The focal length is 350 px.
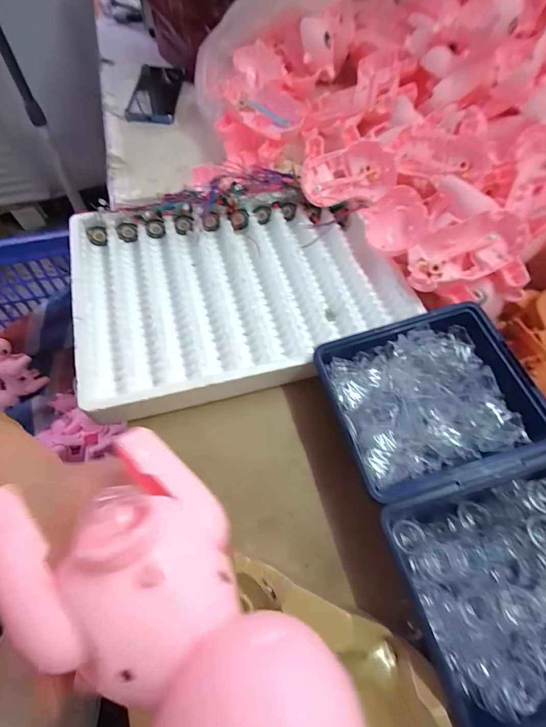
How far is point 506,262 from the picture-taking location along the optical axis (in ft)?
1.212

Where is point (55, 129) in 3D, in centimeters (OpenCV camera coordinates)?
(-65.0, -69.9, 105.9)

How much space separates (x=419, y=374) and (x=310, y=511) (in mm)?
153

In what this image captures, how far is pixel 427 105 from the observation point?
522mm

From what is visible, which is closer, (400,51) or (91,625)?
(91,625)

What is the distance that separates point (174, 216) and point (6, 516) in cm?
38.0

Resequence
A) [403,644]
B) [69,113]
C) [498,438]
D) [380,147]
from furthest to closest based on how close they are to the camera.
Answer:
[69,113] → [380,147] → [498,438] → [403,644]

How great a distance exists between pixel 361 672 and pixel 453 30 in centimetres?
73.4

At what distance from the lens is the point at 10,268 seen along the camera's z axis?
89.0 cm

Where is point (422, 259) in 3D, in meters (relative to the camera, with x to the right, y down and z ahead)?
(0.164, -0.114, 0.388)

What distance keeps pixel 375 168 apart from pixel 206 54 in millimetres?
337

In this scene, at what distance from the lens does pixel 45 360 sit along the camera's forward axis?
109.2cm

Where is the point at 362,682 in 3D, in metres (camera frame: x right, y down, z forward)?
(0.060, 0.213, 0.236)

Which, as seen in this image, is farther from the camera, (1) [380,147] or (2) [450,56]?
(2) [450,56]

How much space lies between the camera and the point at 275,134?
497mm

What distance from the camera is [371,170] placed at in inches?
17.39

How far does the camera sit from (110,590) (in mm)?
113

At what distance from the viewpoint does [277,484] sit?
312mm

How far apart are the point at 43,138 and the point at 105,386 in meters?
1.202

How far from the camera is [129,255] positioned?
41.9cm

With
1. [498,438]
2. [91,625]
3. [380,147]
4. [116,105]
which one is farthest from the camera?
[116,105]

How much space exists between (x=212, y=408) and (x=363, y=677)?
0.765 feet

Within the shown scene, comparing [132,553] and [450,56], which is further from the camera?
[450,56]
